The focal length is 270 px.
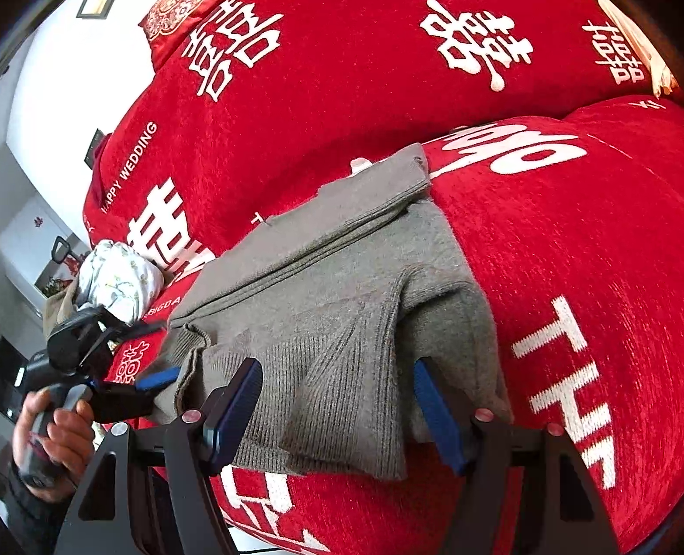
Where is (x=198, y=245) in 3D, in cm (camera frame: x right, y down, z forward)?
(-38.0, -8.9, 63.8)

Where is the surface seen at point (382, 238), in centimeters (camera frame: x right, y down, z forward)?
(3.3, -3.1, 21.5)

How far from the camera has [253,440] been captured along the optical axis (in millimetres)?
131

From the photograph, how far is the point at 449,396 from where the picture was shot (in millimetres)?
80

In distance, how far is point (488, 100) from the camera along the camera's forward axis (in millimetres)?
322

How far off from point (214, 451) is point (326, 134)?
45.7 cm

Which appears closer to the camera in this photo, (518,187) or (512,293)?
(512,293)

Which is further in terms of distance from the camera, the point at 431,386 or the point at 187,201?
the point at 187,201

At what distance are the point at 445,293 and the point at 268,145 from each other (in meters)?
0.450

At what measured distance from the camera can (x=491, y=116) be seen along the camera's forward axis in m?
0.345

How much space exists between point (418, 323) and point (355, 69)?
0.425 metres

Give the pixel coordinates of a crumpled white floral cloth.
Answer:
(121,279)

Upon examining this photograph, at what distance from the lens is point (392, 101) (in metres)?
0.356

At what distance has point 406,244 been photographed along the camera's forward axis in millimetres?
193

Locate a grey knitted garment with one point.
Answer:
[326, 301]

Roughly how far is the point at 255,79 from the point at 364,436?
21.89 inches

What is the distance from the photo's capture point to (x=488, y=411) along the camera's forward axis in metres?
0.070

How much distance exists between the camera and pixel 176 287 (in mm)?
632

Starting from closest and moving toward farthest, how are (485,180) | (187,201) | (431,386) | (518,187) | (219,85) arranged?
(431,386) → (518,187) → (485,180) → (219,85) → (187,201)
